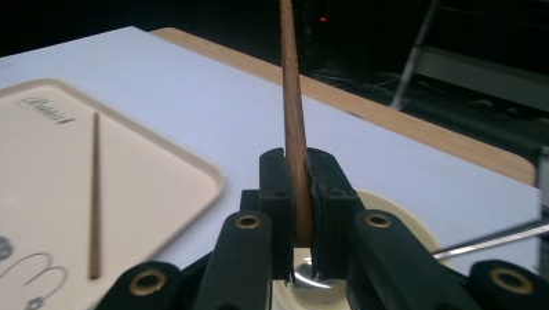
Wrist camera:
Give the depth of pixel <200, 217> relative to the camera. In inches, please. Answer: About 11.5 in from the camera.
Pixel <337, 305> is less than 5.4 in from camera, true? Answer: no
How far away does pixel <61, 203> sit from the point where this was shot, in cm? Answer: 28.8 cm or so.
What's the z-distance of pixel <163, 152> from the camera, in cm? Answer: I'd estimate 35.4 cm.
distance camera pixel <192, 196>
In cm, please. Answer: It's about 30.6 cm away.
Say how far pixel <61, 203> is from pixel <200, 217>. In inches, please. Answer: They're about 5.4 in apart.
